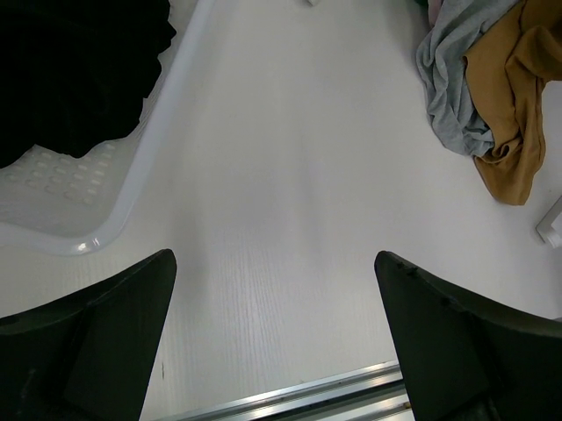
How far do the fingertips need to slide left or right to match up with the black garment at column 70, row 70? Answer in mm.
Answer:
left by 168 mm
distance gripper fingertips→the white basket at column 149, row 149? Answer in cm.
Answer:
15.0 cm
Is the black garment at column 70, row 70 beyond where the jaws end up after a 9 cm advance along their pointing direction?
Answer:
yes
